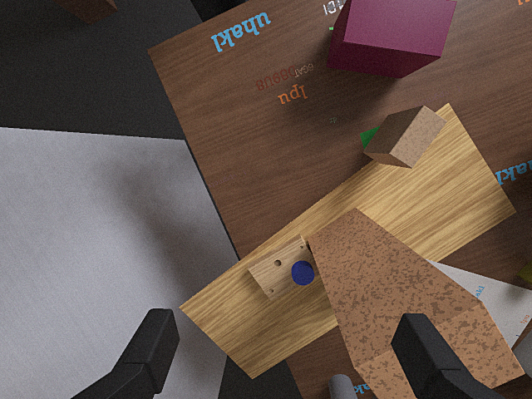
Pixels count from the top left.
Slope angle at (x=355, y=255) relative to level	90°
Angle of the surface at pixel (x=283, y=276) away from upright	90°
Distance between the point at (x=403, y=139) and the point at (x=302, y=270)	24.0 centimeters
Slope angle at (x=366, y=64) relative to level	90°
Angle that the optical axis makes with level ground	77°
